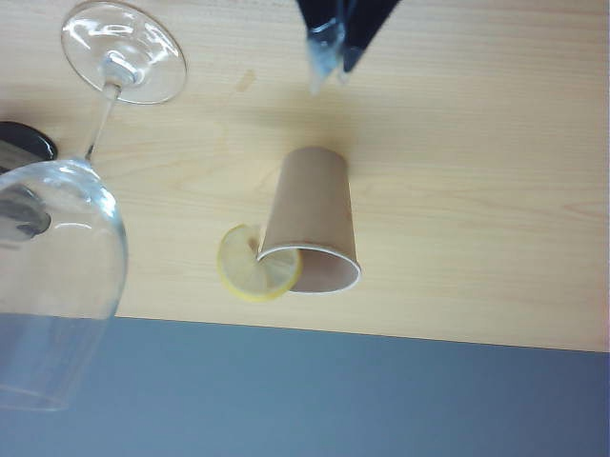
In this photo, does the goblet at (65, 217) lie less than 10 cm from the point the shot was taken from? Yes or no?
no
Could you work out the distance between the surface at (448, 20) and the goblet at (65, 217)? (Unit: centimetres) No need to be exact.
21 cm
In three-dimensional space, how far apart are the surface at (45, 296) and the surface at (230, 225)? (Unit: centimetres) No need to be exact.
27 cm
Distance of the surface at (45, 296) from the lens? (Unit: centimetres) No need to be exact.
17 cm
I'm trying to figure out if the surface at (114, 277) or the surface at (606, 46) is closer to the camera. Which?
the surface at (114, 277)
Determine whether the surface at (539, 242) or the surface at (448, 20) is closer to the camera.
the surface at (448, 20)
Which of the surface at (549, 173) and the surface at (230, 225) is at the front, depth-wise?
the surface at (549, 173)
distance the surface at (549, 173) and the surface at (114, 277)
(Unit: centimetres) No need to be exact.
32 cm
